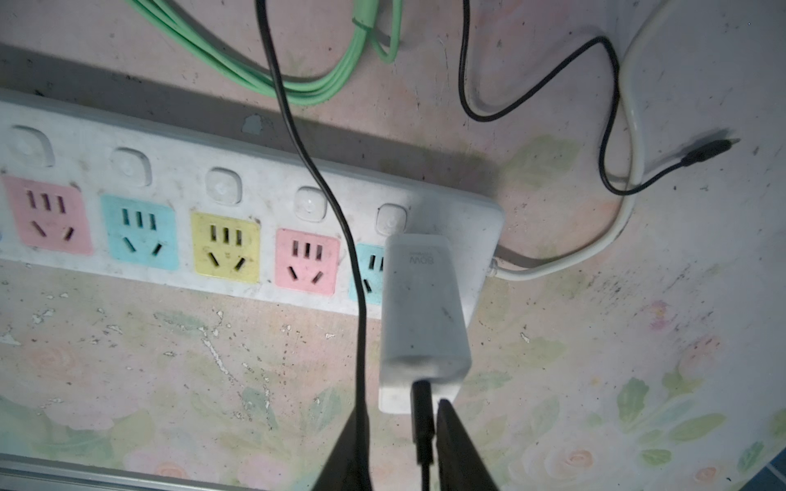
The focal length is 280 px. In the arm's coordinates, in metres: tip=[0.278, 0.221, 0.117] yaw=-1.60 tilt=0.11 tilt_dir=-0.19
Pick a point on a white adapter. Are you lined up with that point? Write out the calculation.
White adapter: pixel (424, 348)
Going straight down, the gripper lands at: (396, 400)
Error right in the image ≈ 0.009 m
Error up in the image ≈ 0.022 m
Image right, in the arm's axes = (cos(yaw), sin(yaw)) = (cos(-1.60), sin(-1.60)) = (-0.029, -1.000)
Image up, in the arm's axes = (-sin(yaw), cos(yaw)) = (1.000, -0.029)
Move = error right × image right + error up × image up = 0.009 × (-0.029, -1.000) + 0.022 × (1.000, -0.029) = (0.022, -0.010) m
New position = tip + move = (0.278, 0.221) + (0.022, -0.010) = (0.300, 0.211) m
Distance to move = √(0.022² + (-0.010)²) = 0.024 m
Lined up (within 0.02 m)? 0.024 ≥ 0.02, so no
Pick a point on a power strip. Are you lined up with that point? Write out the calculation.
Power strip: pixel (132, 198)
Going straight down, the gripper lands at: (396, 400)
Error right in the image ≈ -0.129 m
Error up in the image ≈ 0.058 m
Image right, in the arm's axes = (cos(yaw), sin(yaw)) = (cos(-1.60), sin(-1.60)) = (-0.029, -1.000)
Image up, in the arm's axes = (-sin(yaw), cos(yaw)) = (1.000, -0.029)
Move = error right × image right + error up × image up = -0.129 × (-0.029, -1.000) + 0.058 × (1.000, -0.029) = (0.062, 0.127) m
New position = tip + move = (0.278, 0.221) + (0.062, 0.127) = (0.340, 0.348) m
Distance to move = √(0.062² + 0.127²) = 0.141 m
Lined up (within 0.02 m)? 0.141 ≥ 0.02, so no
